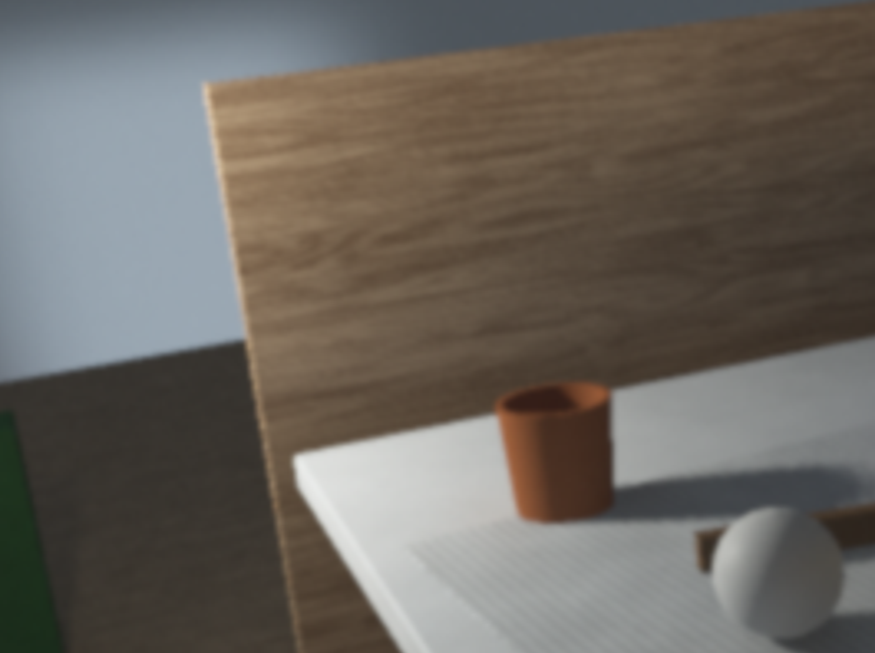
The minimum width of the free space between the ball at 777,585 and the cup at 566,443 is 18.0cm.
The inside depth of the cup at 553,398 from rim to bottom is 6.9cm.
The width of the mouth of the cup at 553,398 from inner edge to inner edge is 6.9cm.
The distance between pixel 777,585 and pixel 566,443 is 24.1cm.
